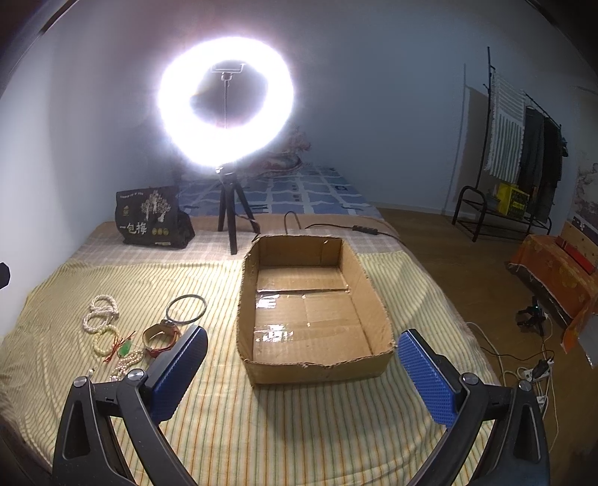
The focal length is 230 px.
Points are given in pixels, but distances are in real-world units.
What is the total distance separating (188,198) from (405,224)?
1.79 m

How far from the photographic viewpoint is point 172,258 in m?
0.45

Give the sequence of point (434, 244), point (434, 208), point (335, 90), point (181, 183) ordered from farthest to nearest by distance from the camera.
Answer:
point (434, 208) > point (434, 244) > point (335, 90) > point (181, 183)

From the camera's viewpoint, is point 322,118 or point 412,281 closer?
point 412,281

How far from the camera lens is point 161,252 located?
0.46 metres

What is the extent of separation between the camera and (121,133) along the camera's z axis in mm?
590

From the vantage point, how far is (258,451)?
0.547ft

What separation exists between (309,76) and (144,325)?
183.2 cm

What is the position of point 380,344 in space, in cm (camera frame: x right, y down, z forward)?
(9.9, 10.6, 26.2)

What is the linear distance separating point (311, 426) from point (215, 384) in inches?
4.74

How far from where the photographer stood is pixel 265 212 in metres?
0.80

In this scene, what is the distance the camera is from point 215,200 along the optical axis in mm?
858

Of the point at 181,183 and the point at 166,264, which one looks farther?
the point at 181,183

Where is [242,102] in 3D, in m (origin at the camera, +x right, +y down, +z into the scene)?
(-0.122, -0.325, 0.384)

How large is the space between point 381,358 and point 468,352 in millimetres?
223

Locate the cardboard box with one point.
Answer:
(314, 359)

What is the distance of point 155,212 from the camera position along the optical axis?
1.519 feet

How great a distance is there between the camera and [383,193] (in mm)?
1824
